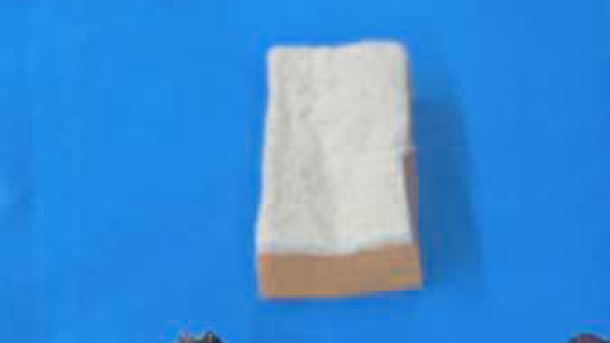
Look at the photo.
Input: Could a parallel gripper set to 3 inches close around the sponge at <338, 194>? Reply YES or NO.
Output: YES
